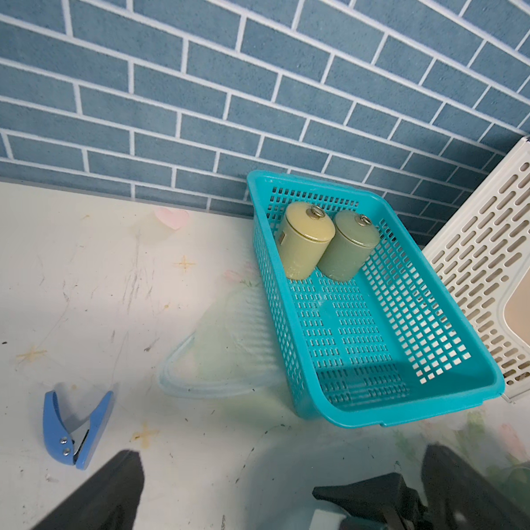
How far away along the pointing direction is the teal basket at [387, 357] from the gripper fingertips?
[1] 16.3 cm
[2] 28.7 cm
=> [2] 28.7 cm
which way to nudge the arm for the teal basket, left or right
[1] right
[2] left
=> [1] right
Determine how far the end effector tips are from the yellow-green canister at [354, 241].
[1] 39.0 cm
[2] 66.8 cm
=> [1] 39.0 cm
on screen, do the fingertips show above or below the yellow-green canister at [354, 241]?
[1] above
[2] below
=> [2] below
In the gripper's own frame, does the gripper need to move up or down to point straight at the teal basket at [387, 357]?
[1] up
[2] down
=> [2] down
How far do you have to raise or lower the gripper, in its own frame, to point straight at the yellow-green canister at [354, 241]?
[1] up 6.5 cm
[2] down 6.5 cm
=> [2] down 6.5 cm
